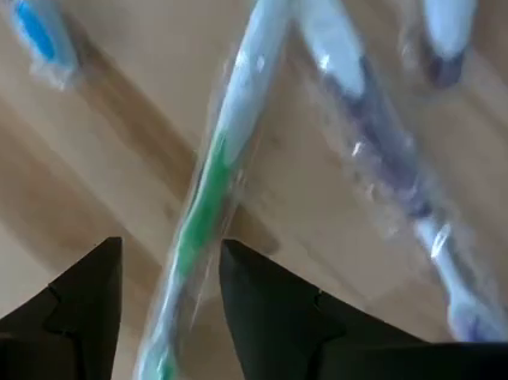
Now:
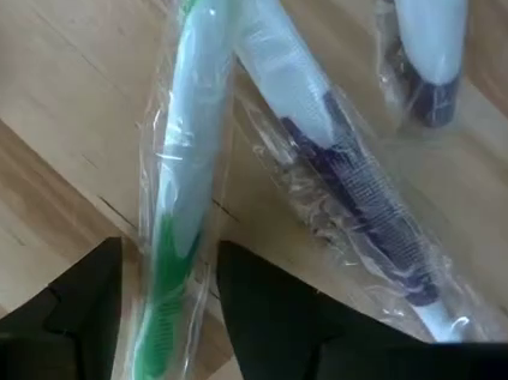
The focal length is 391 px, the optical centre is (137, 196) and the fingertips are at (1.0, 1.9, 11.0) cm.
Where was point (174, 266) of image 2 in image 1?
[221, 171]
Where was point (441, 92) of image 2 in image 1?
[448, 63]
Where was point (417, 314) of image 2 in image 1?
[414, 224]
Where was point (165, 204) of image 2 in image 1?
[221, 127]
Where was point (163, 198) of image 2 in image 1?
[221, 122]
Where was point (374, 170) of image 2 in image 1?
[391, 117]
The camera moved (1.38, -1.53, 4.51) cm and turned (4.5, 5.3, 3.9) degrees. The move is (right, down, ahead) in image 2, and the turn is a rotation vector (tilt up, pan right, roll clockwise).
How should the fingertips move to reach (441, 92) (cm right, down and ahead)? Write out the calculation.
Match in image 1: (448, 63)
Lens distortion: small
Without the rotation = (448, 63) rotated by (-4.5, -5.3, -3.9) degrees = (379, 86)
Parallax in x = 379 - 441 = -62 px
Pixels from centre = 379 - 137 = 242 px
Depth = (focal length · move right - pixels from centre · move ahead) / parallax = (391 · 1.38 - 242 · 4.51) / (-62) = (539.58 - 1091.42) / (-62) = -551.84 / (-62) = 8.9 cm
Right of the camera = (x - centre x) · depth / focal length = (441 - 137) · 8.9 / 391 = 6.9 cm
Down from the camera = (y - centre y) · depth / focal length = (92 - 196) · 8.9 / 391 = -2.4 cm
From the fingertips = (right, down, depth) - fingertips = (6.9, -2.4, 8.9) - (1.0, 1.9, 11.0) = (5.9, -4.3, -2.1) cm
Between the fingers? no
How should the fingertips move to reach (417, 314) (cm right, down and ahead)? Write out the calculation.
Match in image 1: (414, 224)
Lens distortion: small
Without the rotation = (414, 224) rotated by (-4.5, -5.3, -3.9) degrees = (367, 236)
Parallax in y = 236 - 314 = -78 px
Pixels from centre = 236 - 196 = 40 px
Depth = (focal length · move down - pixels from centre · move ahead) / parallax = (391 · (-1.53) - 40 · 4.51) / (-78) = (-598.23 - 180.4) / (-78) = -778.63 / (-78) = 10.0 cm
Right of the camera ≈ 7.3 cm
Down from the camera ≈ 3.1 cm
From the fingertips = (right, down, depth) - fingertips = (7.3, 3.1, 10.0) - (1.0, 1.9, 11.0) = (6.3, 1.2, -1.0) cm
Between the fingers? no
